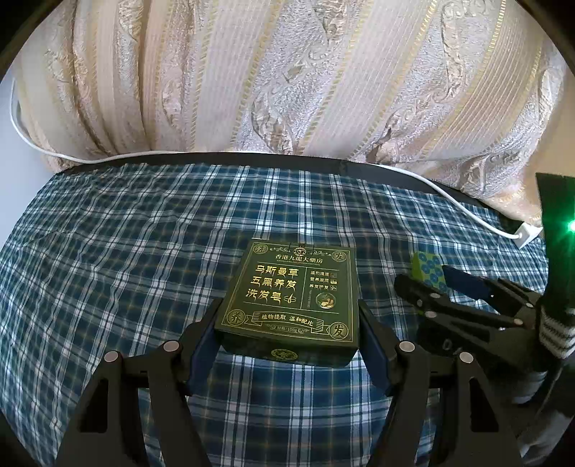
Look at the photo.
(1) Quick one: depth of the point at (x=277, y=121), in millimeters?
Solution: The point at (x=277, y=121) sits about 258 millimeters away.
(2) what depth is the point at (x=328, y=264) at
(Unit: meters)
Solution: It's roughly 0.118 meters from the lens.
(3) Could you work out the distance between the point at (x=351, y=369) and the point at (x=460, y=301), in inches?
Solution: Around 5.4 inches.
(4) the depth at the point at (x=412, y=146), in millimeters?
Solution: I'd estimate 253 millimeters.
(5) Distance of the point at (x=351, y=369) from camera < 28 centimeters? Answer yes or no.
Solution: yes
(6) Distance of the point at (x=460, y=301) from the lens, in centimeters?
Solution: The depth is 16.5 centimeters.
